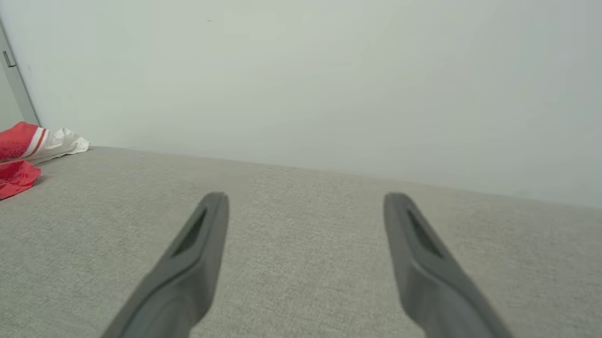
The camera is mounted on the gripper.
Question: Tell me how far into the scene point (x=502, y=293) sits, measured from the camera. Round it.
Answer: 26 cm

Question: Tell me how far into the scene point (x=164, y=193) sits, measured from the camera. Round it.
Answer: 42 cm

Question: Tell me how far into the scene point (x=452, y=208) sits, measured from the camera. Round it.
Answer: 37 cm

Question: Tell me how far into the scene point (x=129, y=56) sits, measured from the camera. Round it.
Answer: 75 cm

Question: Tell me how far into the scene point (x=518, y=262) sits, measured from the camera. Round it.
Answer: 29 cm

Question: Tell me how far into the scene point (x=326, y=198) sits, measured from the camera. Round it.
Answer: 40 cm

